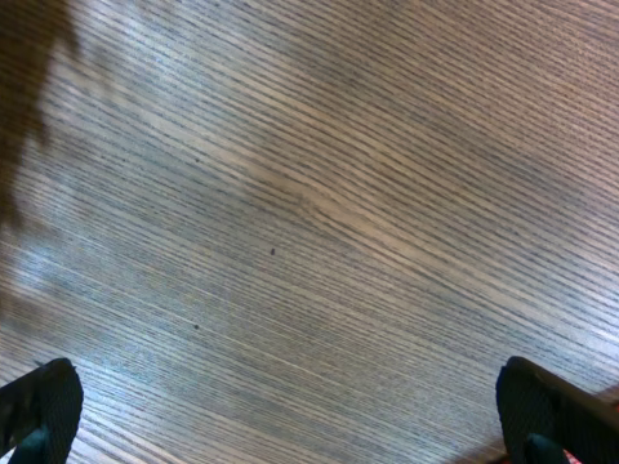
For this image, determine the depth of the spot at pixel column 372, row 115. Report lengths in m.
It's about 0.153 metres away.
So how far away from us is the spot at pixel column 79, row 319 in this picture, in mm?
Somewhere near 173 millimetres.
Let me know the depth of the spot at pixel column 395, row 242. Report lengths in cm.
16.1 centimetres, roughly.
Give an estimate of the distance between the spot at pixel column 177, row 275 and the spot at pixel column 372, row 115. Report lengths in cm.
Roughly 9.8 centimetres in a straight line.
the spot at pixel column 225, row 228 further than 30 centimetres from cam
no
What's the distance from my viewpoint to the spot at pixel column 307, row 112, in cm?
Looks like 15.3 centimetres.
